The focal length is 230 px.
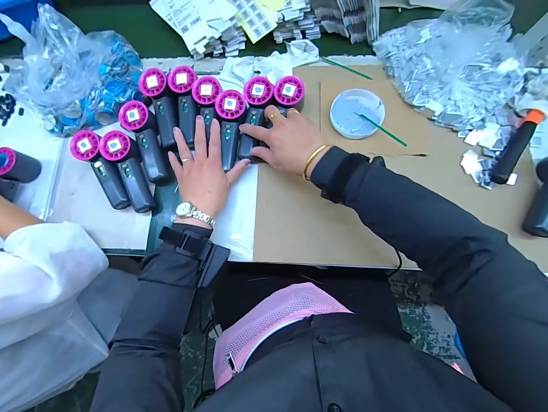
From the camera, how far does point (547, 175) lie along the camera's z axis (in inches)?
15.78

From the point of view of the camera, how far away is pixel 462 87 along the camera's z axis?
0.429 m

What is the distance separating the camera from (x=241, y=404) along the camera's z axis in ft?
0.690

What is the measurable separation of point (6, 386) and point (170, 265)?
0.383m

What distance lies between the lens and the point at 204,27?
496 millimetres

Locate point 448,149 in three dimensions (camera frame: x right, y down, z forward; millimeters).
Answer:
(331, -106, 439)

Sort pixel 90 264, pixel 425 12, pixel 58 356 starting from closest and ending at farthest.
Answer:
pixel 90 264 < pixel 58 356 < pixel 425 12

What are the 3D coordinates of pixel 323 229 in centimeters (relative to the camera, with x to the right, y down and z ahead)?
(9.4, 4.4, 44.1)

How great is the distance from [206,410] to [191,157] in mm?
366

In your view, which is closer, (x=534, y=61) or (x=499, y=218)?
(x=499, y=218)

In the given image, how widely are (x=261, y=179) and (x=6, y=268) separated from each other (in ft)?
1.313

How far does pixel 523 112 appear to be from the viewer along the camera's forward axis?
1.461 feet

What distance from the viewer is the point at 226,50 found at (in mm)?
534

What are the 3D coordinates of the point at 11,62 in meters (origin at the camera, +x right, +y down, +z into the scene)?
(-0.638, -0.347, 0.565)

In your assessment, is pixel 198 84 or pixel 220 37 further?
pixel 220 37

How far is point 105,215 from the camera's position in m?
0.454

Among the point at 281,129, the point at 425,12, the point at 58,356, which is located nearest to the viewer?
the point at 281,129

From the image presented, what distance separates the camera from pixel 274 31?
0.524 m

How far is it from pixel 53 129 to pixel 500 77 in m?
0.901

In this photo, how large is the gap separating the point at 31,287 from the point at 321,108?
1.875ft

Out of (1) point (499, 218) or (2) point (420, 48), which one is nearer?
(1) point (499, 218)

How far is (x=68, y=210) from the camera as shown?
473 millimetres
